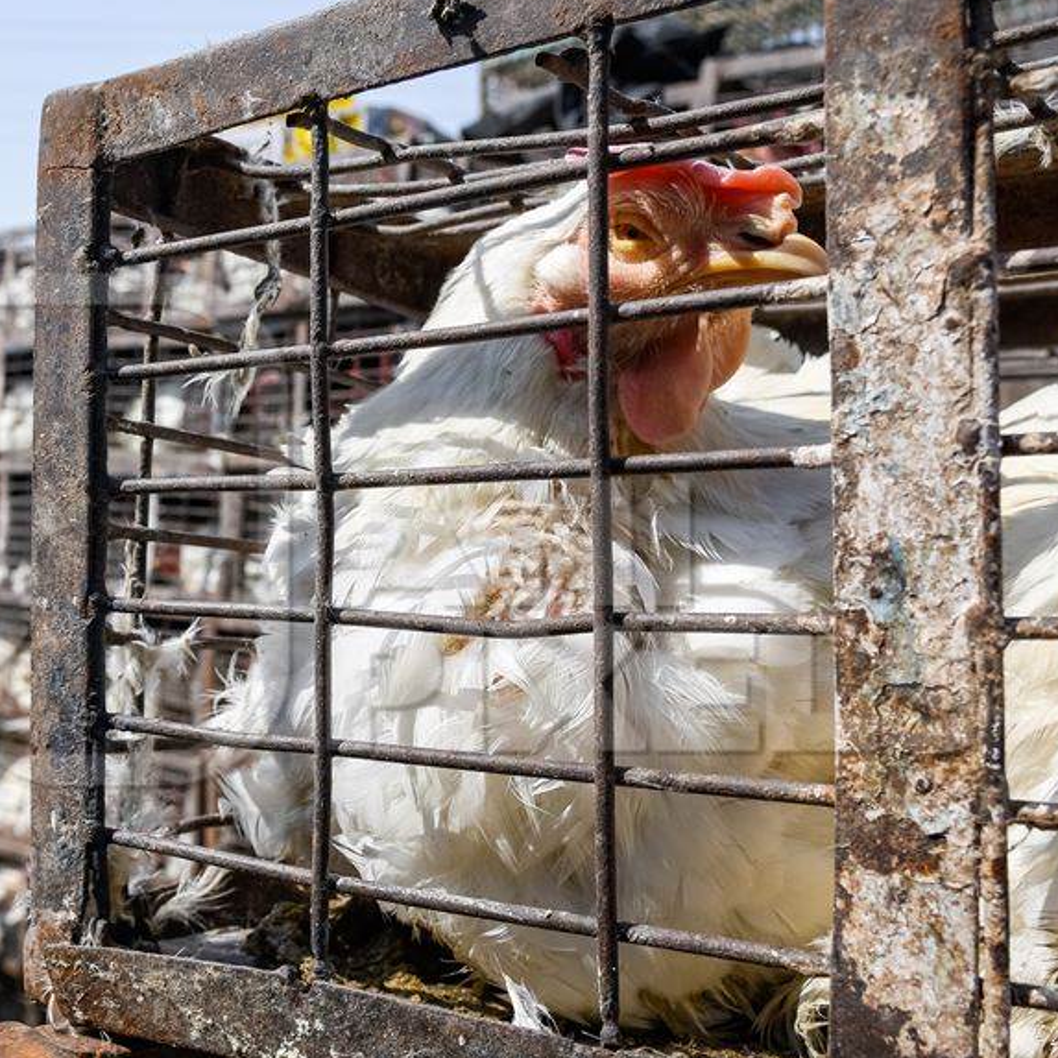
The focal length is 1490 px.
Input: Can you tell how far the horizontal metal bar located at (499, 765) is from the camera, in cm? Answer in JSON.
Output: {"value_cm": 40.6}
Input: Measure how far the vertical metal bar located at (601, 517) and the horizontal metal bar located at (499, 765) are from each other. I need it in cm. Answer in JSON.
Output: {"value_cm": 7.3}
Input: I need to know: is pixel (859, 482) over 52 centimetres from the camera? Answer in JSON.
Output: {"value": false}
Input: delta depth pixel (89, 314) vs the vertical metal bar located at (601, 517), in cm? Answer in JSON.
Output: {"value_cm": 12.1}
